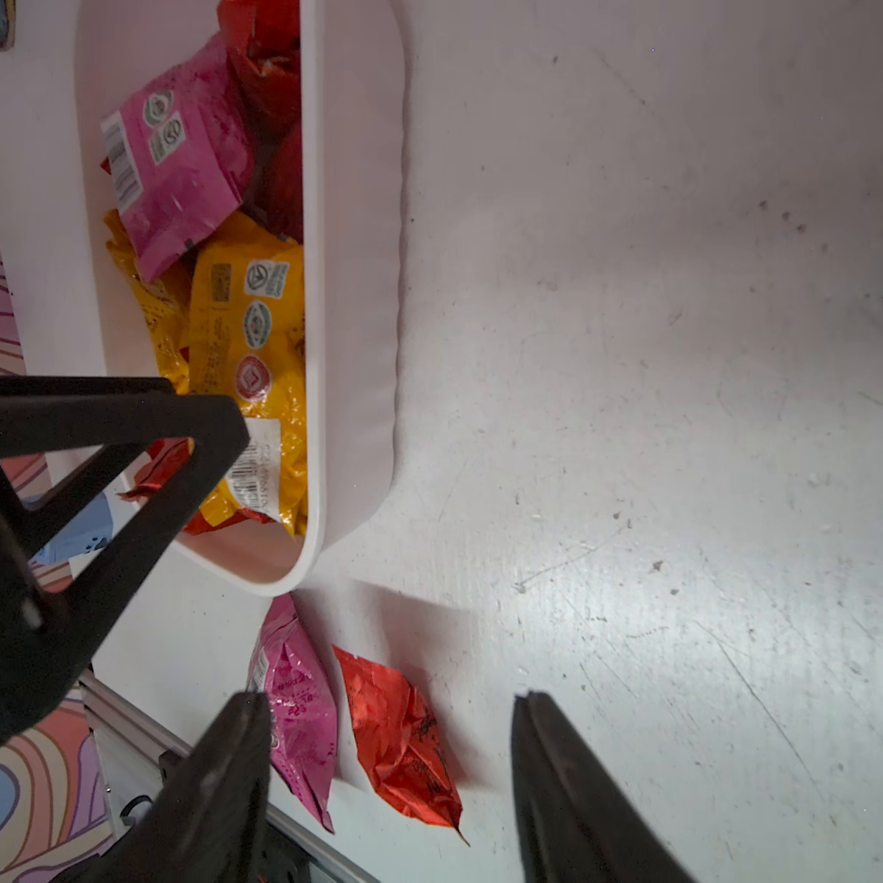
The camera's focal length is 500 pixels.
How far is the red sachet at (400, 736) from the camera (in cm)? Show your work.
Physical size ≈ 4.1 cm
Edge pixels: (356, 750), (437, 726)
Size in the image = √((437 − 356)² + (750 − 726)²) = 84 px
Distance = focal length × physical size ÷ size in the image = 500 × 4.1 ÷ 84 = 24.4 cm
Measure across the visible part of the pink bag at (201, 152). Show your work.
Physical size ≈ 5.8 cm
Edge pixels: (113, 179), (251, 138)
Size in the image = √((251 − 113)² + (179 − 138)²) = 144 px
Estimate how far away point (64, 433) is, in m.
0.12
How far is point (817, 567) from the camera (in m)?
0.15
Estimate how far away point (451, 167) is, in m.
0.20
